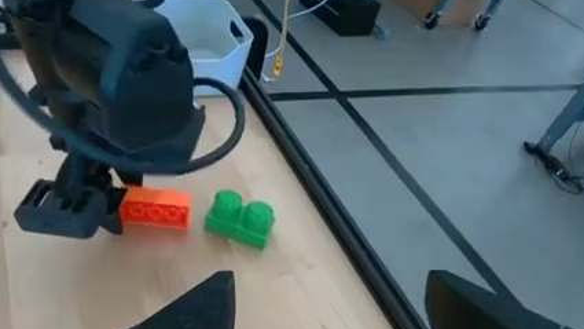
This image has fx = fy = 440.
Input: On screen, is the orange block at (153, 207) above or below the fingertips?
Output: In the camera image, the orange block at (153, 207) is above the fingertips.
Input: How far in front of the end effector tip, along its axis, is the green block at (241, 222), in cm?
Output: Close to 30.3 cm.
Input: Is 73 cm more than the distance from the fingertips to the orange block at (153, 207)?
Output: Yes
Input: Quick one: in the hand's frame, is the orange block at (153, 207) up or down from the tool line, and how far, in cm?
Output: It's 8.6 cm down in the gripper's frame.
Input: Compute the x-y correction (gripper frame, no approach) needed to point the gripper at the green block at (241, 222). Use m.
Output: Go 0.057 m to the left and 0.105 m down.
